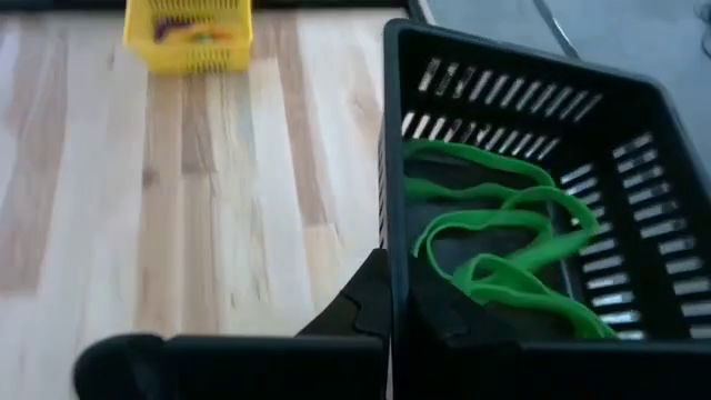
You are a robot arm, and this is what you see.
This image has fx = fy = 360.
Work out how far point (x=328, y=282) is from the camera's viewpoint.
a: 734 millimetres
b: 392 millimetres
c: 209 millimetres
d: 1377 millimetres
b: 392 millimetres
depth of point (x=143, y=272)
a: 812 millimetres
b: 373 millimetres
b: 373 millimetres
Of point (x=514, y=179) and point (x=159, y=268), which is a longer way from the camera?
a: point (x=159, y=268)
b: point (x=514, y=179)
a: point (x=159, y=268)
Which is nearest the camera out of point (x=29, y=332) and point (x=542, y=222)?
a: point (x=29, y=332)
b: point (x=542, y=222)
b: point (x=542, y=222)
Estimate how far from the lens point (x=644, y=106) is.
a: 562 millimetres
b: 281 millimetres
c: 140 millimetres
c: 140 millimetres
